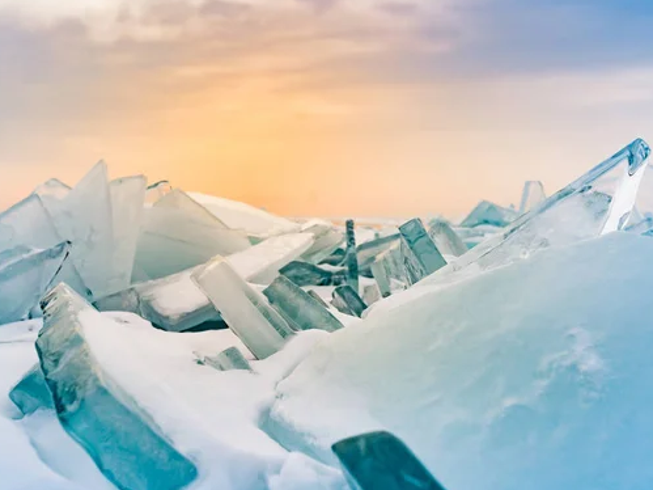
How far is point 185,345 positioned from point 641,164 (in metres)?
1.31

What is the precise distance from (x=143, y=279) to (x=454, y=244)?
1.35m

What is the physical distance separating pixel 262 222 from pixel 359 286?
122 cm

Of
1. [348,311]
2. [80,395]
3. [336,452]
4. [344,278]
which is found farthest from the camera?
[344,278]

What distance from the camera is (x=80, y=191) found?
8.78ft

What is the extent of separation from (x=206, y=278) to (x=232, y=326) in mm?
155

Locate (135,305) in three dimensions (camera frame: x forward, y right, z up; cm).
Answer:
(232, -63, -20)

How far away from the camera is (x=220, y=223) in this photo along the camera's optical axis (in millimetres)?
3120

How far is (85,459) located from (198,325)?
1.02m

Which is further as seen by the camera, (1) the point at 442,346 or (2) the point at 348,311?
(2) the point at 348,311

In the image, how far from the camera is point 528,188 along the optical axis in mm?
4791

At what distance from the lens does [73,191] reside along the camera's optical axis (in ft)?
8.83

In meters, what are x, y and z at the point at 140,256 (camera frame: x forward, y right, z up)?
(3.04, -0.80, -0.05)

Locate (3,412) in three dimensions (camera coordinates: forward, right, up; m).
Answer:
(1.32, -0.61, -0.31)

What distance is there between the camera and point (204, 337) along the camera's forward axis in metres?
1.86

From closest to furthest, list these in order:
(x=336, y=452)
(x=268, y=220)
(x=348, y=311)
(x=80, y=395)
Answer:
(x=336, y=452) < (x=80, y=395) < (x=348, y=311) < (x=268, y=220)

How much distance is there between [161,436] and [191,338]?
0.71 meters

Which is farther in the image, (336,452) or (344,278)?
(344,278)

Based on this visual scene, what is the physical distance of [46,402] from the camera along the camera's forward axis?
1291 mm

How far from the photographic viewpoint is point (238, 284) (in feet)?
5.96

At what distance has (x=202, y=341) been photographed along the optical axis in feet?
5.95

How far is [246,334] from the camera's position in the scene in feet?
5.60

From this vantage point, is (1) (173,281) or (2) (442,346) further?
(1) (173,281)
